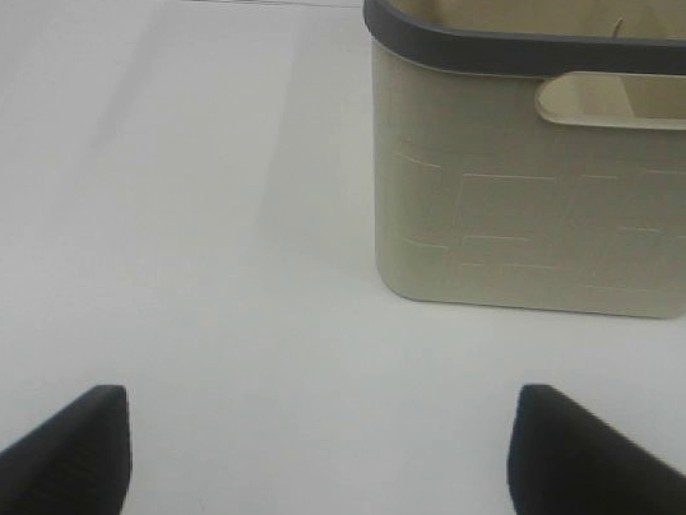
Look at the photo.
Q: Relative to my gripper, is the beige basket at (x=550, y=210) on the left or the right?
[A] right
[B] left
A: A
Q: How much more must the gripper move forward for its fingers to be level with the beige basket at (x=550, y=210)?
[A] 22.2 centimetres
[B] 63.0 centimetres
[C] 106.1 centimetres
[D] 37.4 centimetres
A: A
